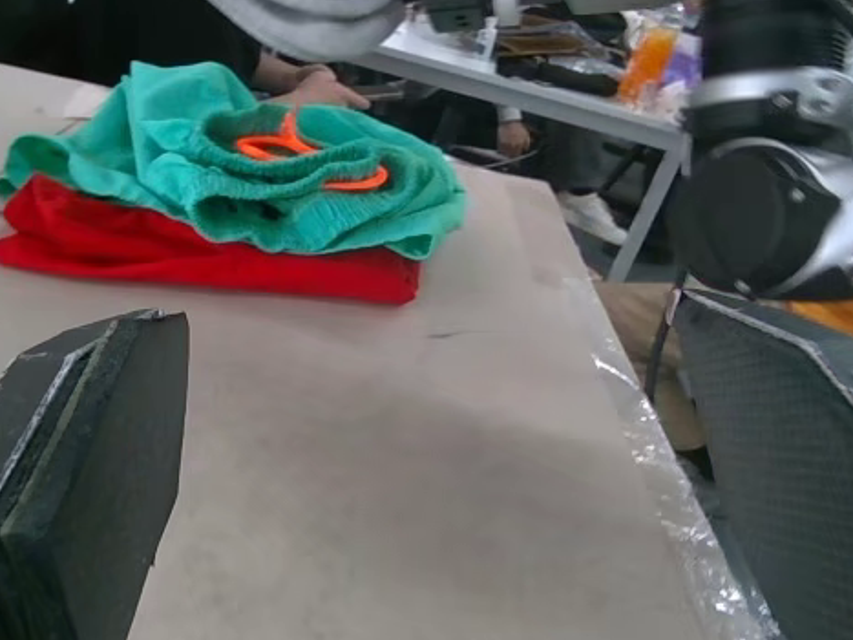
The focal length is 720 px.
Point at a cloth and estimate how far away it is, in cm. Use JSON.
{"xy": [157, 150], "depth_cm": 41.9}
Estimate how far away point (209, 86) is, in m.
0.49
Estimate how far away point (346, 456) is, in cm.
28.6
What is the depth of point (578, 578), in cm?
25.7
